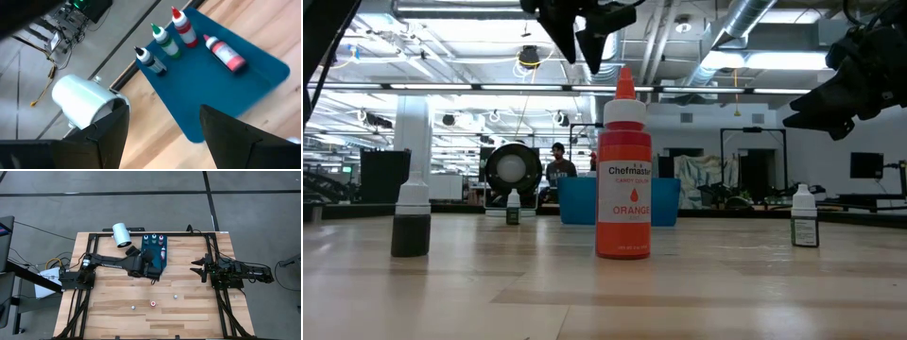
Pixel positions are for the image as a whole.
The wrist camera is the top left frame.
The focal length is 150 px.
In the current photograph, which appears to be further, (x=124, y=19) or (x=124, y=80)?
(x=124, y=19)

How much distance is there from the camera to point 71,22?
2.847 meters

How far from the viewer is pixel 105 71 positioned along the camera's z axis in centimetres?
200.1

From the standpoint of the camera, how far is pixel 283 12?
0.999 feet

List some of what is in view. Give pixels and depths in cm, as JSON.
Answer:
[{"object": "blue tray", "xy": [212, 89], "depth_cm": 32.9}]

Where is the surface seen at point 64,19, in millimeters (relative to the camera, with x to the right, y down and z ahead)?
(-1559, -1188, 2695)

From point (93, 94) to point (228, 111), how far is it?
0.276 meters

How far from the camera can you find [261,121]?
0.264 m

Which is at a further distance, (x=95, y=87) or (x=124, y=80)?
(x=124, y=80)

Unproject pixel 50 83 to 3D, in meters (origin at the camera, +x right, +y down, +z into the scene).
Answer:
(-1.858, -0.056, 2.795)

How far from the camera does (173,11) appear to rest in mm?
310

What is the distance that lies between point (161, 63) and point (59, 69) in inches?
116.08

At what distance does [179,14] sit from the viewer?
1.024ft

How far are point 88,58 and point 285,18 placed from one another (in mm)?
2424

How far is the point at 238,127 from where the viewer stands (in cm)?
7.0

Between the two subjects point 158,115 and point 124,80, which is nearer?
point 158,115

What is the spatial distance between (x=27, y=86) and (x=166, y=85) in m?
4.098

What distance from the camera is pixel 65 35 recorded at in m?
3.039
